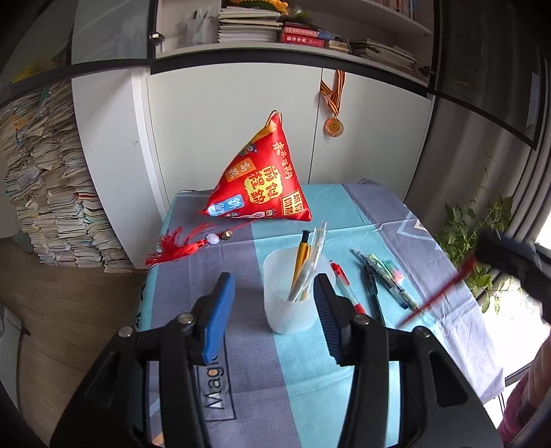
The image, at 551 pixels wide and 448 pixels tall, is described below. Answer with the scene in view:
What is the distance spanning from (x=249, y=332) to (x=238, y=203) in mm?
195

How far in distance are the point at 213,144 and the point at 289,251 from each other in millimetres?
510

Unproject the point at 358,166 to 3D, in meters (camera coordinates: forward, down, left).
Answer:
(0.755, -0.227, -0.318)

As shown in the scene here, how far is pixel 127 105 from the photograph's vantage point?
39.8cm

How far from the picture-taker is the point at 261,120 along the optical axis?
23.00 inches

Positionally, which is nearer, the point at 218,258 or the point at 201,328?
the point at 201,328

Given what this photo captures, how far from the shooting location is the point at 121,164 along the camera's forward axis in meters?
0.50

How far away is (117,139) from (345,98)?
716mm

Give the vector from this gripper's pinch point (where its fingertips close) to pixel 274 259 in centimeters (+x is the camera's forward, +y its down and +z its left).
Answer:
(9.6, 0.2, 0.2)

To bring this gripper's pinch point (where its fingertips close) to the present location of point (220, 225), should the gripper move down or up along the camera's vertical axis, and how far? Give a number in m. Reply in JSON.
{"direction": "up", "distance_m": 0.035}

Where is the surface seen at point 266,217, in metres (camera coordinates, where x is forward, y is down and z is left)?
(0.395, -0.014, 0.019)

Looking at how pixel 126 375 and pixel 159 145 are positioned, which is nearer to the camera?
pixel 126 375

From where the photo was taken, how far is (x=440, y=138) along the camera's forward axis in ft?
2.18

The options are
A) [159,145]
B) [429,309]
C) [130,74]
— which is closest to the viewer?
[429,309]

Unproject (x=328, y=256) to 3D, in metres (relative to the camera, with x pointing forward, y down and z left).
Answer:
(0.351, 0.053, -0.089)

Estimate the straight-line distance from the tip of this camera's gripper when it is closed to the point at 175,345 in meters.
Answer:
0.08

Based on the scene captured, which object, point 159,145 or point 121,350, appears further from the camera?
point 159,145

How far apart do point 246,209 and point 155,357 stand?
0.978 feet

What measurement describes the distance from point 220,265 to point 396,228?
14.47 inches

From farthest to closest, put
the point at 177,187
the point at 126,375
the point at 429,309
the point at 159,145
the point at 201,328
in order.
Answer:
the point at 177,187, the point at 159,145, the point at 429,309, the point at 201,328, the point at 126,375

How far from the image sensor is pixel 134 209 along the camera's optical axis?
0.61m

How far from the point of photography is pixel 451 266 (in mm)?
330

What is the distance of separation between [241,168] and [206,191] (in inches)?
7.28

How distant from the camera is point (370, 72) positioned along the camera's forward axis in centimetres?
52.6

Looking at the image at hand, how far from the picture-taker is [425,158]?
78.1cm

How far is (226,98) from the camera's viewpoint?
0.52 m

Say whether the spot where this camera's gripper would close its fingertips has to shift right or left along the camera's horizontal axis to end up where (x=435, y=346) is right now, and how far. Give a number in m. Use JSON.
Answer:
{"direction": "right", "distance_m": 0.060}
